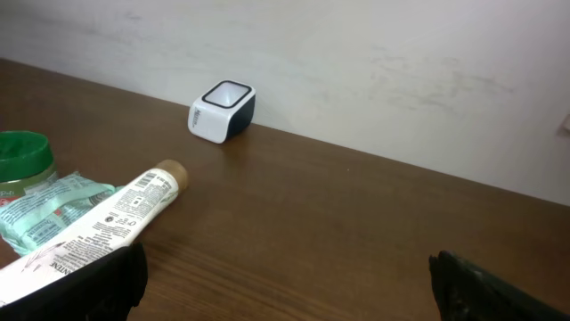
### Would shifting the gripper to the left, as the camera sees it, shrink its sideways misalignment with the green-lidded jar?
yes

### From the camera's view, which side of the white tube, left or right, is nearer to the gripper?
right

